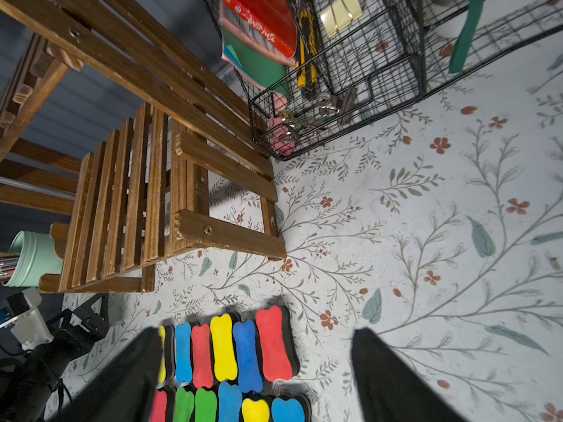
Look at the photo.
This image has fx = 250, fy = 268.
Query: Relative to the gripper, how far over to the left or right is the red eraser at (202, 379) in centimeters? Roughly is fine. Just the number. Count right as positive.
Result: -8
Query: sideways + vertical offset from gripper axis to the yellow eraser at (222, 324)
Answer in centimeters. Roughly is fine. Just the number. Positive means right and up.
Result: [-5, -20]
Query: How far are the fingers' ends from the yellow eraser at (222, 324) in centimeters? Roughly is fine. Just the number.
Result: 27
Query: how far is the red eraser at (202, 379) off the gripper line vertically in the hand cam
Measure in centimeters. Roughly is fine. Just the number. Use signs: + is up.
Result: -26
